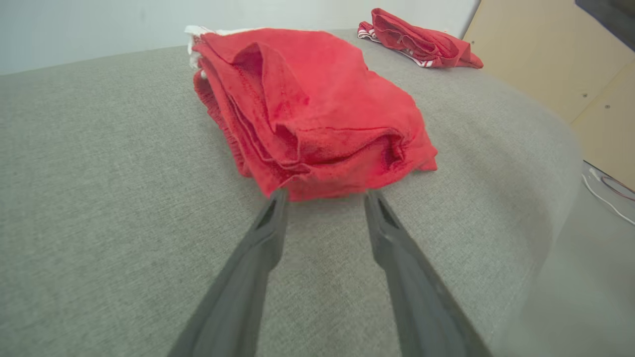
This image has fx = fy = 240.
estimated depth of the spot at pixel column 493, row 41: 99 cm
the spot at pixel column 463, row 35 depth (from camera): 110 cm
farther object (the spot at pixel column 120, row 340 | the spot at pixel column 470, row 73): the spot at pixel column 470, row 73
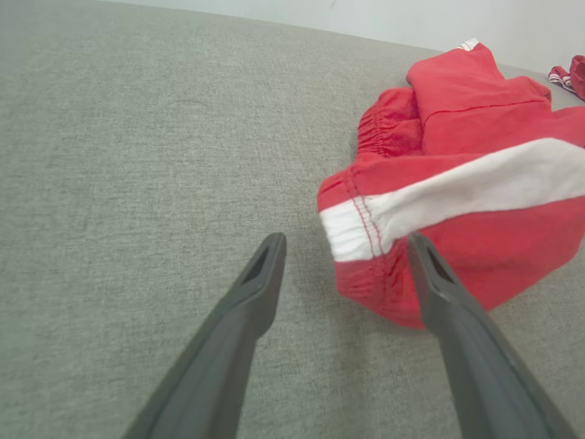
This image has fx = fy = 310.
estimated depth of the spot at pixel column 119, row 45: 23 cm
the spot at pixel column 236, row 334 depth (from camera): 7 cm
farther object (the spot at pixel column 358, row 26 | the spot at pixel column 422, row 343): the spot at pixel column 358, row 26
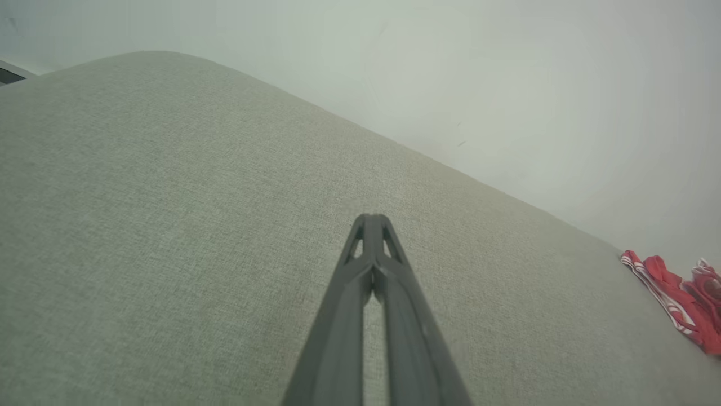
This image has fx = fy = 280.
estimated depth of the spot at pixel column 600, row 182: 64 cm
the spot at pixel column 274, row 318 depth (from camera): 16 cm
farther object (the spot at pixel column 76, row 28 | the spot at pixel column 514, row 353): the spot at pixel column 76, row 28
